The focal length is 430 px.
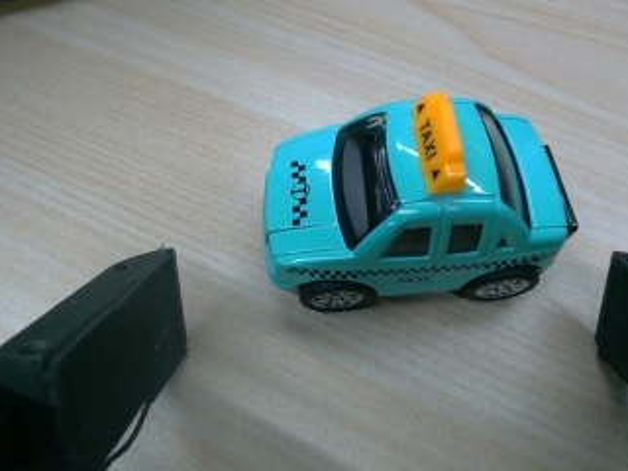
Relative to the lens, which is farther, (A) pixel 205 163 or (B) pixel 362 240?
(A) pixel 205 163

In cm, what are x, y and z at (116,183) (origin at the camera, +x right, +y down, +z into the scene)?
(-5.4, -1.4, 12.3)

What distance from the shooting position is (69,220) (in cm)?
11.8

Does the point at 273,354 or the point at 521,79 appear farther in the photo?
the point at 521,79

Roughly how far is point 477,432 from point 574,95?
0.343 ft

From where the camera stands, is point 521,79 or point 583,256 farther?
point 521,79

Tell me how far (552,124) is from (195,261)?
108 millimetres

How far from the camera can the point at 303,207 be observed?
0.289 feet

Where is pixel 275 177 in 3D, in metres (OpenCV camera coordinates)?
(-0.008, -0.013, 0.094)

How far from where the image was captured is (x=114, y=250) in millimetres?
113

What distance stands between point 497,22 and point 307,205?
4.29 inches

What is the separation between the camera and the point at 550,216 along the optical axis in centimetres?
8.1

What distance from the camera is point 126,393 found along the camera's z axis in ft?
0.220

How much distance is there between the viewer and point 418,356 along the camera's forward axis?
94 millimetres

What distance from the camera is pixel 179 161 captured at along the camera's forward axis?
12.5 cm

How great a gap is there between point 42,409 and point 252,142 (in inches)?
3.48

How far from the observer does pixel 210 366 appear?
9.7 cm
